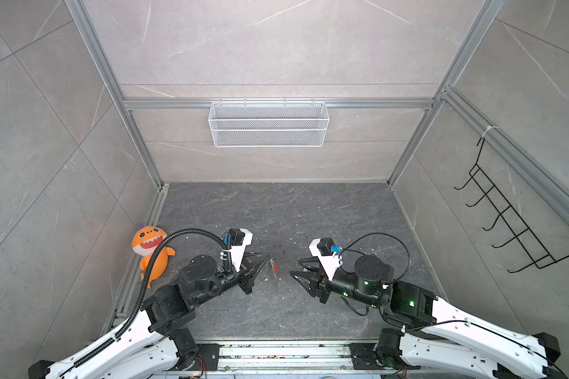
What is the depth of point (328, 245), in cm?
51.9
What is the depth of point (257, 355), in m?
0.765
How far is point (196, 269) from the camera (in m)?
0.469
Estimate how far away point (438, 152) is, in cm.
96.3
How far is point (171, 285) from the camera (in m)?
0.523
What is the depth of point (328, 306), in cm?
85.4
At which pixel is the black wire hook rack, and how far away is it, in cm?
(498, 203), 72.2 cm
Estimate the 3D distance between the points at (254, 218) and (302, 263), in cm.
48.4
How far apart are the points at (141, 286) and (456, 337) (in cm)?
60.0
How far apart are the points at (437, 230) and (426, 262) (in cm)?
14.1
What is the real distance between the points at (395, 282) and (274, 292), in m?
0.453
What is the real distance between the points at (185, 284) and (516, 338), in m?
0.602
